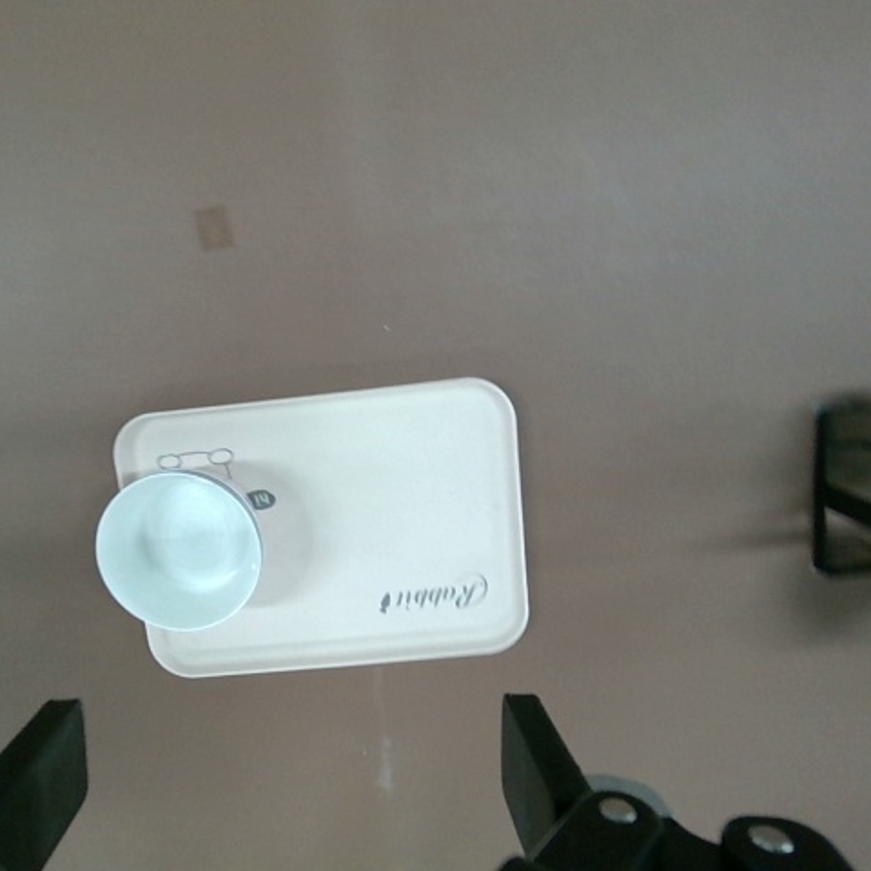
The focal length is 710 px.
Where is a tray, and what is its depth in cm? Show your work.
Pixel: (425, 470)
Opposite edges: (310, 396), (337, 667)
Size in the image = √((337 - 310)² + (667 - 396)²) = 272 px
True size ≈ 22.3 cm
Distance from the camera = focal length · true size / size in the image = 710 · 22.3 / 272 = 58.2 cm
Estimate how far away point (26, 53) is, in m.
0.493
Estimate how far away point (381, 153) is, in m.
0.497
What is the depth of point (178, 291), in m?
0.521
